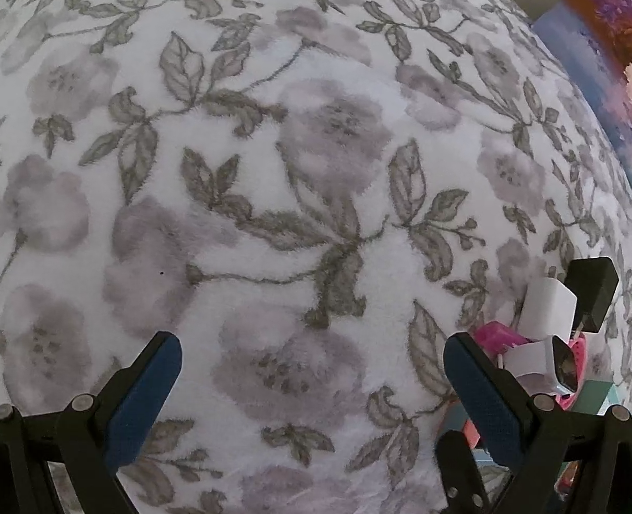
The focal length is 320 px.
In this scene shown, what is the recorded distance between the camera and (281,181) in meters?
0.154

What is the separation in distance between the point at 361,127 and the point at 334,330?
11.1 cm

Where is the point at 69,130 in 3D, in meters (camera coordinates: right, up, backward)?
(-0.137, 0.068, -0.128)

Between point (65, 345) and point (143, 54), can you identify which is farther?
point (143, 54)

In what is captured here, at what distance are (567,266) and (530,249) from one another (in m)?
0.055

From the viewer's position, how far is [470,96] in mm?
197

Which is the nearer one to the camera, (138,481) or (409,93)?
(138,481)

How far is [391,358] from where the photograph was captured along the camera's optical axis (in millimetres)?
158

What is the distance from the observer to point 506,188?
0.635 ft

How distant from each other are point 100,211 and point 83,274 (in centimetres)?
3.2

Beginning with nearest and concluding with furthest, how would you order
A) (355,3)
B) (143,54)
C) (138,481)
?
(138,481) → (143,54) → (355,3)

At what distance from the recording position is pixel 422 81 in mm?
187

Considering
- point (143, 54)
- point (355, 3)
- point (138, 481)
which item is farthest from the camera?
point (355, 3)

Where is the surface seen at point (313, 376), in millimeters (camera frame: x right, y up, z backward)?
(-1, -57, -147)

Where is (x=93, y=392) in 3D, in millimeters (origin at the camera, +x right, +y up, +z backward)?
(-108, -67, -118)

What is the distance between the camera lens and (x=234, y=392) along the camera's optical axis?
0.449ft

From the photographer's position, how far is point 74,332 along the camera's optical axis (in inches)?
4.71

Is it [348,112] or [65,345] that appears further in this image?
[348,112]

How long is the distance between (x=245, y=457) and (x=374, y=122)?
19.3 centimetres

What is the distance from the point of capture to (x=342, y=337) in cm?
15.3

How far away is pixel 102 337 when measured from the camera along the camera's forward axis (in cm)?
12.4

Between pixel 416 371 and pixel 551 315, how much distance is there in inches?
3.82

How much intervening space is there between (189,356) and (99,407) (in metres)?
0.073
